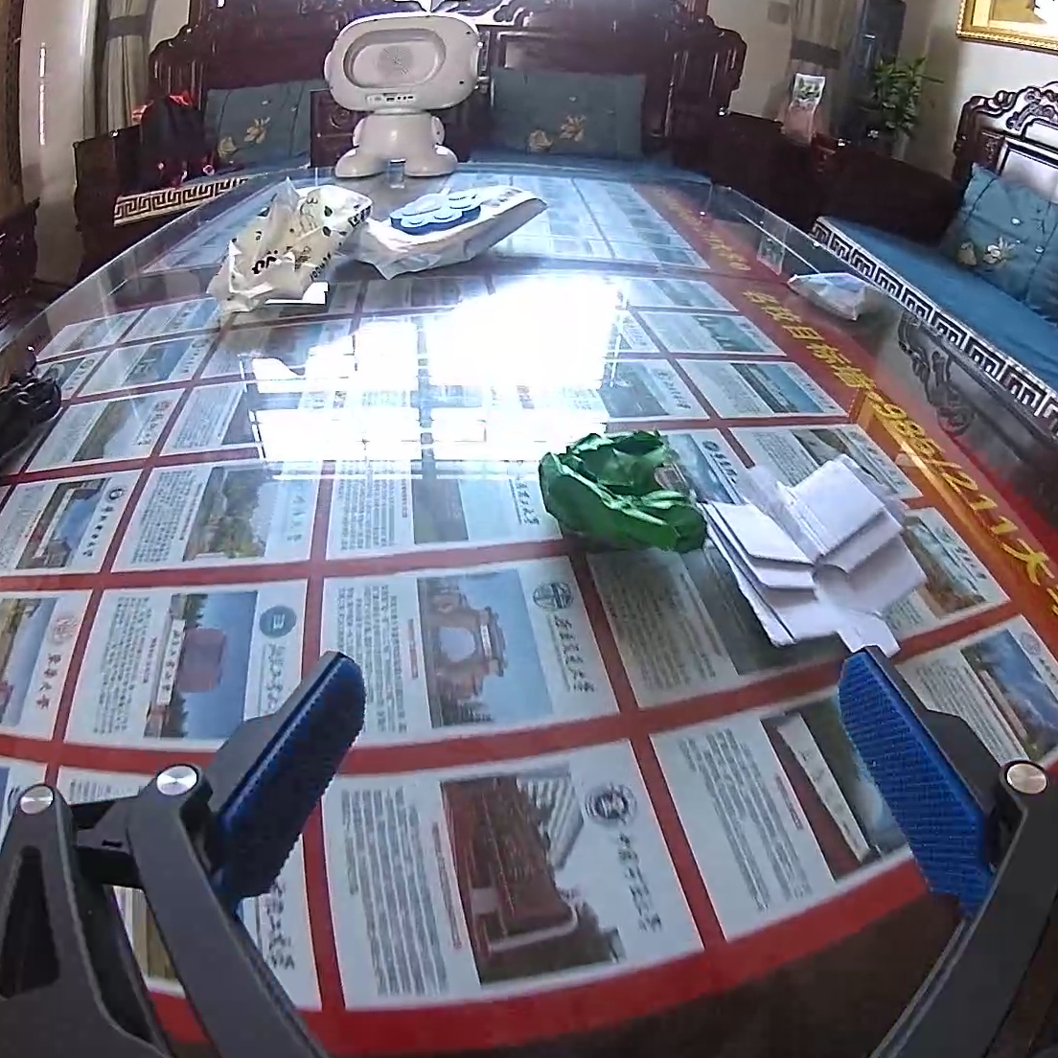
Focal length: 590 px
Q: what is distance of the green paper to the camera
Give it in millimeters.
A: 216 millimeters
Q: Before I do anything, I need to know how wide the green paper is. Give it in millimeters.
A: 52 millimeters
